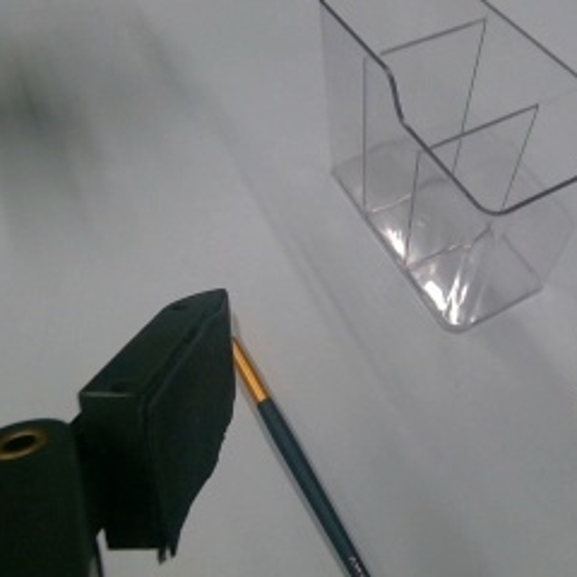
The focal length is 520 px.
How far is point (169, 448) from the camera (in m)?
0.069
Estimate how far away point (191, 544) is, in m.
0.201
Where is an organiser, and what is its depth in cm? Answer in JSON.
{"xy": [477, 135], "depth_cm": 20.7}
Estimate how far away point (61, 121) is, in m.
0.327
